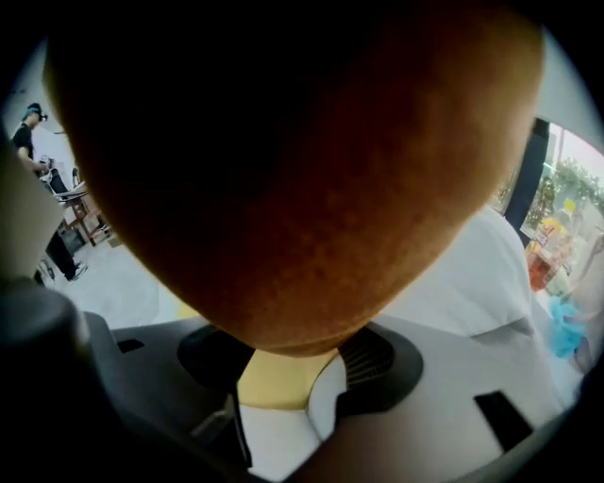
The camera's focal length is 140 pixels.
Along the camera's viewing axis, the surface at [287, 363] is 20.3 centimeters out.
